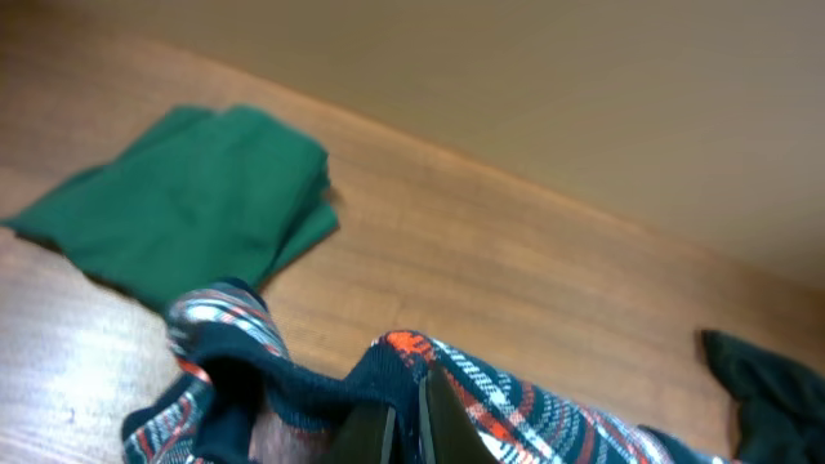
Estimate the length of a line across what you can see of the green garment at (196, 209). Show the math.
True span ≈ 24.9 cm
Edge pixels: (94, 277), (307, 137)
Apparent span = sqrt((307 - 94)^2 + (277 - 137)^2) = 255 px
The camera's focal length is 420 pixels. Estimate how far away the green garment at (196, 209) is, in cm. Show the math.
Depth = focal length * true span / apparent span = 420 * 24.9 / 255 = 41.0 cm
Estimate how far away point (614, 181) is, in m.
0.668
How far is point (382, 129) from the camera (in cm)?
65.6
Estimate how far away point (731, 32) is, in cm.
46.1
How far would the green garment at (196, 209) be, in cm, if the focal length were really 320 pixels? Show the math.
Depth = focal length * true span / apparent span = 320 * 24.9 / 255 = 31.2 cm
